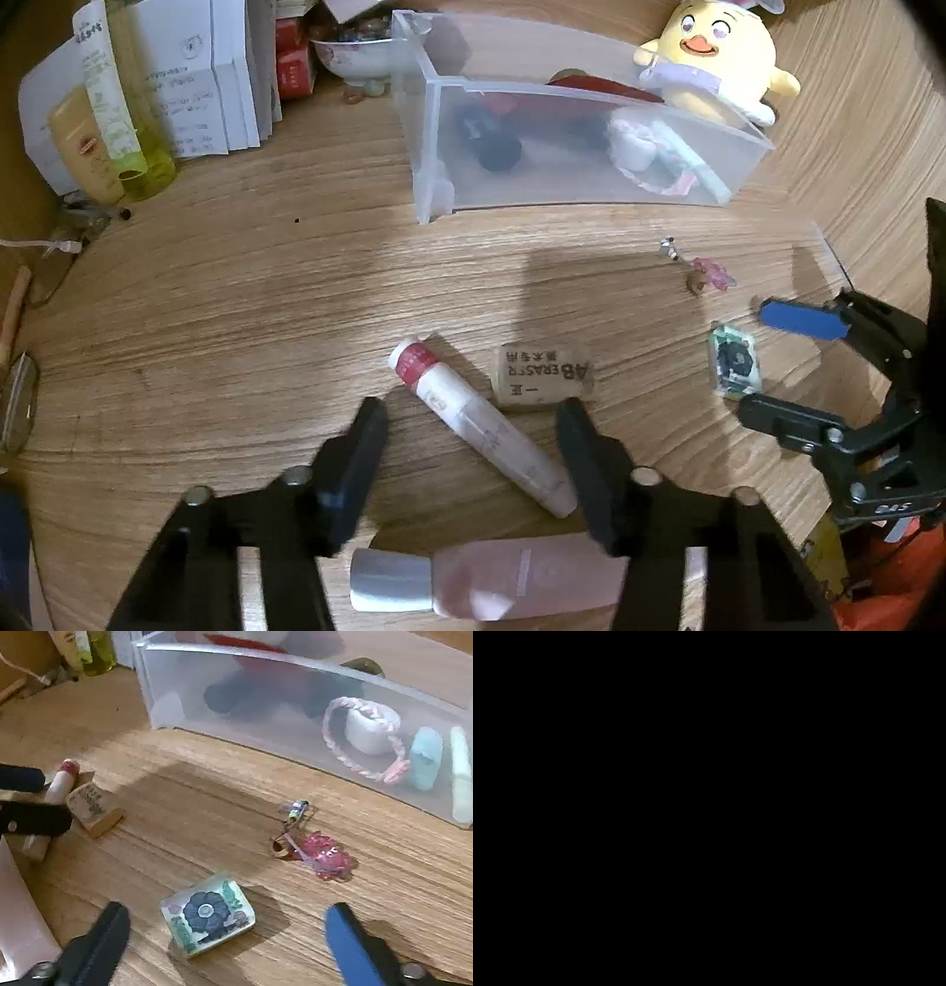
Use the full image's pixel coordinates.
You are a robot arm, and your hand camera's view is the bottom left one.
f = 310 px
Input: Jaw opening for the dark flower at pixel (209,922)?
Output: 0.7 in
